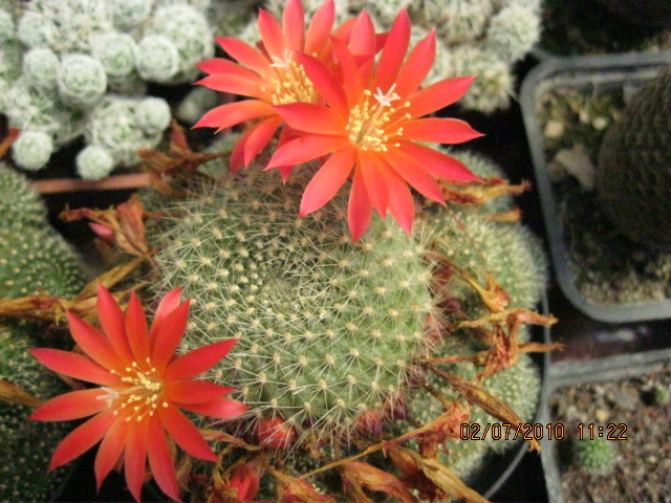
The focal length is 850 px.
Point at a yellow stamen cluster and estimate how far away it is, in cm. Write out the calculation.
Position in the image: (375, 122)
Endpoints: (363, 149), (394, 84)
Apparent span = √((394 - 363)² + (149 - 84)²) = 72 px
Real span ≈ 1.3 cm
Depth = focal length · real span / apparent span = 850 · 1.3 / 72 = 15.3 cm
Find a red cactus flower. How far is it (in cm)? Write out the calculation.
Position in the image: (376, 128)
Endpoints: (351, 233), (406, 13)
Apparent span = √((406 - 351)² + (233 - 13)²) = 227 px
Real span ≈ 4.0 cm
Depth = focal length · real span / apparent span = 850 · 4.0 / 227 = 15.0 cm
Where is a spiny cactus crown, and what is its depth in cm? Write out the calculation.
Position in the image: (299, 299)
Endpoints: (169, 209), (406, 374)
Apparent span = √((406 - 169)² + (374 - 209)²) = 289 px
Real span ≈ 5.4 cm
Depth = focal length · real span / apparent span = 850 · 5.4 / 289 = 15.9 cm
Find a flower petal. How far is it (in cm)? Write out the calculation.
Position in the image: (73, 366)
Endpoints: (28, 350), (117, 381)
Apparent span = √((117 - 28)² + (381 - 350)²) = 94 px
Real span ≈ 1.6 cm
Depth = focal length · real span / apparent span = 850 · 1.6 / 94 = 14.5 cm
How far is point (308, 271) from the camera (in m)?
0.16
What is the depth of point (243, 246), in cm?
16.2
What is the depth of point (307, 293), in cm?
15.6
